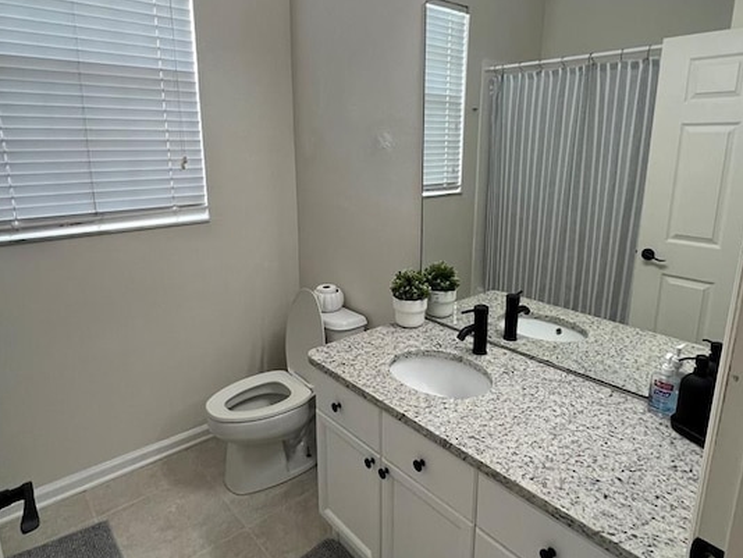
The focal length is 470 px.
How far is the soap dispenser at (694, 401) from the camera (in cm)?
114.6
